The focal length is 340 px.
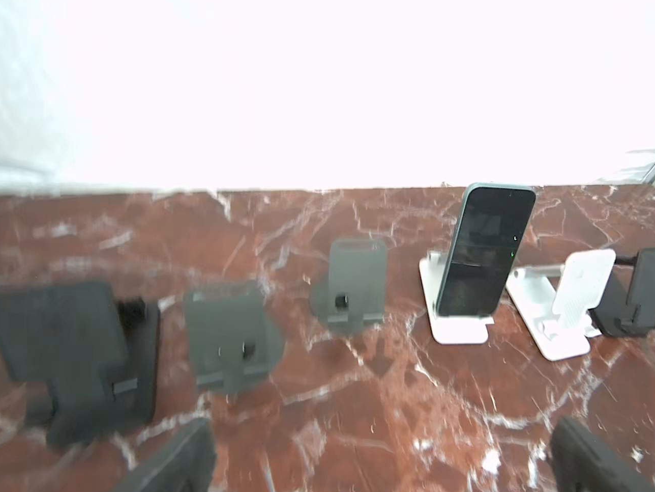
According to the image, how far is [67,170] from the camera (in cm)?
51.1

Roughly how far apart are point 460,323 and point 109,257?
0.400 m

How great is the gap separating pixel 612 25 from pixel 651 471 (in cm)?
53.3

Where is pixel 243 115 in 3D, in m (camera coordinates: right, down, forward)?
(-0.106, -0.163, 0.479)

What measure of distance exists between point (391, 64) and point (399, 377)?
1.208 ft

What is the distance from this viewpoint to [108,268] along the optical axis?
41.5 cm

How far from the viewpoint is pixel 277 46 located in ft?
1.384

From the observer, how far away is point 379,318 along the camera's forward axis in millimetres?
349

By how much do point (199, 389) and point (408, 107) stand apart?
1.383 ft

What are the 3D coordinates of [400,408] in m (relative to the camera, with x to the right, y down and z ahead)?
(0.073, 0.147, 0.326)

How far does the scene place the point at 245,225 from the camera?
0.467m

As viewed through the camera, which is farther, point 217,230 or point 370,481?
point 217,230

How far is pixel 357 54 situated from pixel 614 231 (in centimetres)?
49.2

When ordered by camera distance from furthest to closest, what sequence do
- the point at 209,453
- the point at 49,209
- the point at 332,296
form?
1. the point at 49,209
2. the point at 332,296
3. the point at 209,453

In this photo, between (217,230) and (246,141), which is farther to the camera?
(246,141)

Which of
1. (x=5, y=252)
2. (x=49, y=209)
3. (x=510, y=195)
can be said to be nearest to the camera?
(x=510, y=195)

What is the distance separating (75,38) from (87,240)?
0.200 metres

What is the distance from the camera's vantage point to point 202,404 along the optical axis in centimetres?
32.8

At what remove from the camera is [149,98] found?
0.454 meters

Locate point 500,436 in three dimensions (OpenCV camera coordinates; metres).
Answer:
(0.169, 0.173, 0.310)

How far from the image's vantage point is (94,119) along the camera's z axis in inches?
18.36

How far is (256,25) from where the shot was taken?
0.405 metres

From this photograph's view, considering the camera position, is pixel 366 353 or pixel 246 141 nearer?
pixel 366 353
